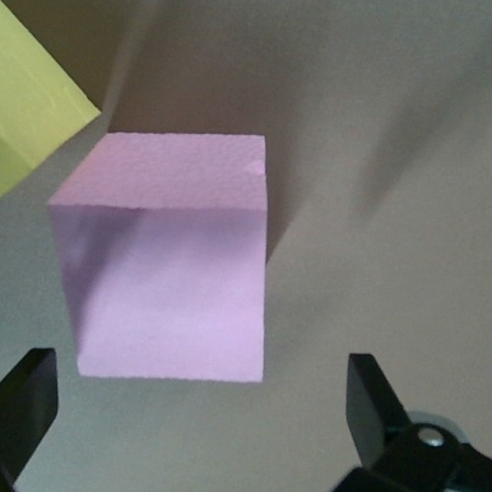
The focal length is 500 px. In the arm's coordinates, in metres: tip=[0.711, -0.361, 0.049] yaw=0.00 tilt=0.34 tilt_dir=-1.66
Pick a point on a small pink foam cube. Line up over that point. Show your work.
Small pink foam cube: at (167, 256)
Spot straight below the gripper: (214, 284)
Error right in the picture ≈ -0.006 m
Error up in the picture ≈ 0.054 m
Picture right, in the arm's axes = (cos(yaw), sin(yaw)) = (cos(0.00), sin(0.00)) = (1.000, 0.000)
Picture up, in the arm's axes = (-sin(yaw), cos(yaw)) = (0.000, 1.000)
Move = error right * picture right + error up * picture up = -0.006 * (1.000, 0.000) + 0.054 * (0.000, 1.000) = (-0.006, 0.054) m
New position = tip + move = (0.711, -0.361) + (-0.006, 0.054) = (0.705, -0.307) m
Length of the move = sqrt((-0.006)^2 + 0.054^2) = 0.054 m
Lined up before the move (within 0.02 m)? 0.054 >= 0.02, so no
